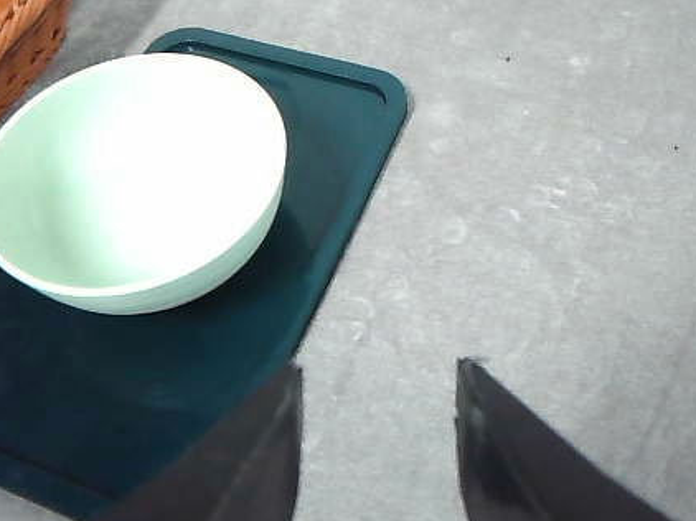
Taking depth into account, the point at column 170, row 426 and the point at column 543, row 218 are 7.8 inches apart.
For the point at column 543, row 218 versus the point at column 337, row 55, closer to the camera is the point at column 543, row 218.
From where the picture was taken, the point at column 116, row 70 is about 14.0 inches away.
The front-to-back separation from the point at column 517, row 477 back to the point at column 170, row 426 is 9.3 inches.
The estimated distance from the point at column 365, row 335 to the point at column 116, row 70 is 6.8 inches.
